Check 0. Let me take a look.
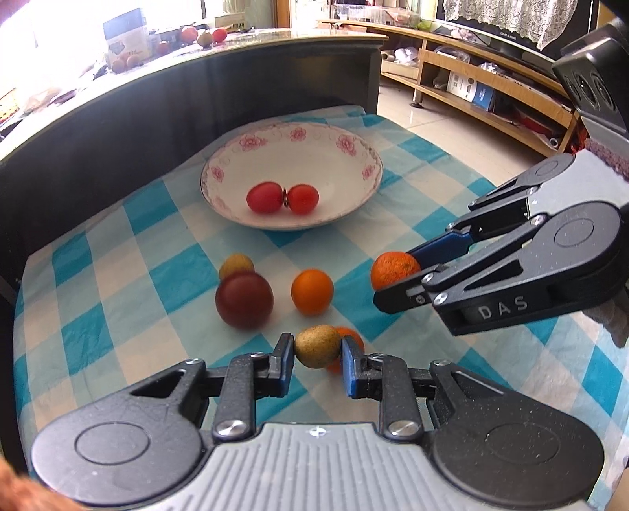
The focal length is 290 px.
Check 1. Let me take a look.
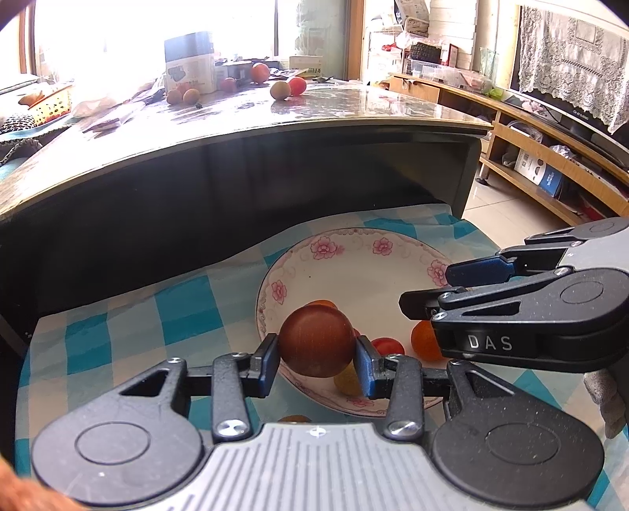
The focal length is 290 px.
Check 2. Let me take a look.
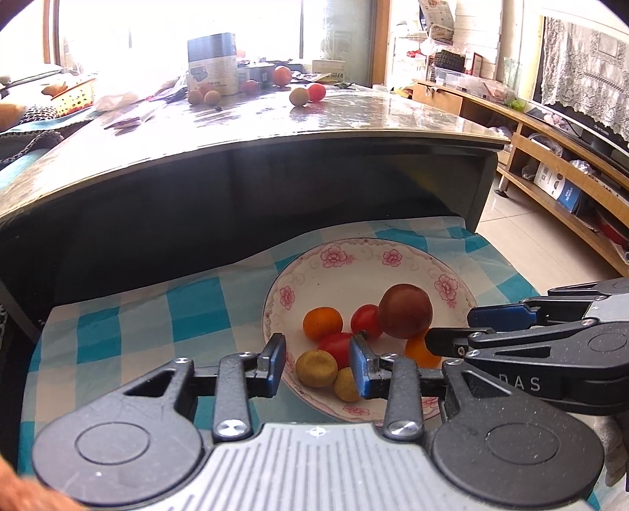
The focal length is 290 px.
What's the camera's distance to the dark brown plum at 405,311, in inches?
8in
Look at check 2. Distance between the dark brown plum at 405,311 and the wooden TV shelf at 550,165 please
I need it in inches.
44in
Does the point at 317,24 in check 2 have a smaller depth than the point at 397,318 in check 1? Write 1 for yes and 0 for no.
0
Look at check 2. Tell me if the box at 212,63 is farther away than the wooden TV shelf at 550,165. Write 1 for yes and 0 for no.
0
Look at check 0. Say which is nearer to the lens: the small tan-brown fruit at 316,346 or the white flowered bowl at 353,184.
The small tan-brown fruit
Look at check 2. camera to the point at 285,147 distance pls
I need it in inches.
9in
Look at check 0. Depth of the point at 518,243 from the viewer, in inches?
4in
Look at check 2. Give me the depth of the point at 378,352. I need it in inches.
9in
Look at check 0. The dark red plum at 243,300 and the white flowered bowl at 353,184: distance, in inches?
7in
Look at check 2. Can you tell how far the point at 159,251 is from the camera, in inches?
10in
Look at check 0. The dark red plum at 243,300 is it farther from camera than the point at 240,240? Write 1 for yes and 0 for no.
0
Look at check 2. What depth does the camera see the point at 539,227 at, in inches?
37in
